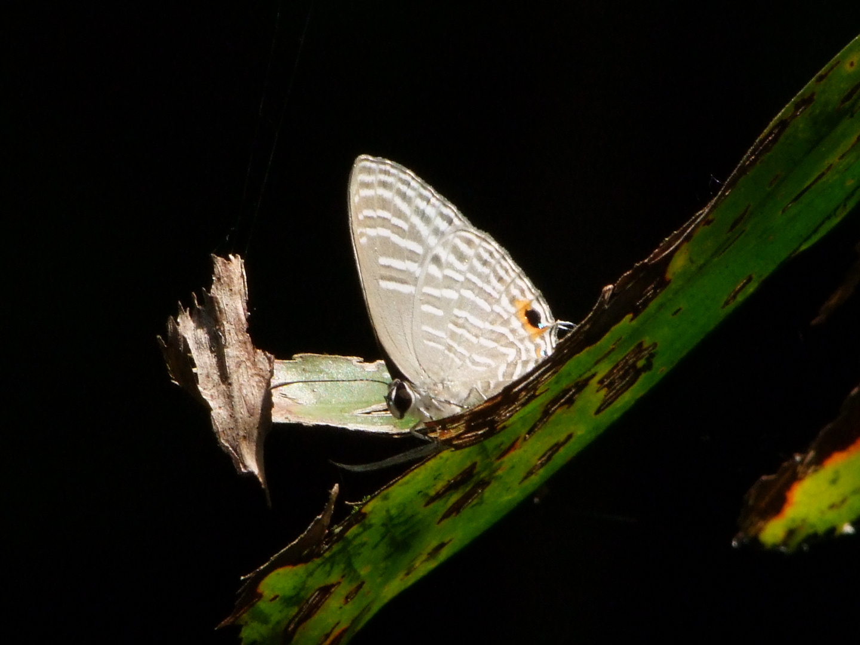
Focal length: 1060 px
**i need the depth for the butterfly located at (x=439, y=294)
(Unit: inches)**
2.9

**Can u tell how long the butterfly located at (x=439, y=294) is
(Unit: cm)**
1.9

